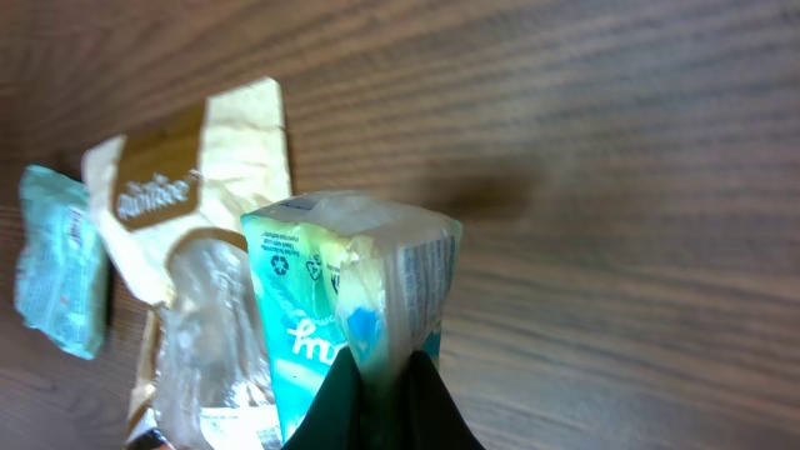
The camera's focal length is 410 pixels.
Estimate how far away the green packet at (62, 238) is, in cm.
30.1
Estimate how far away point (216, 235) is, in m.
0.201
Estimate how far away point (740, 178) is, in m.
0.134
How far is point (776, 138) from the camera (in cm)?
12.9
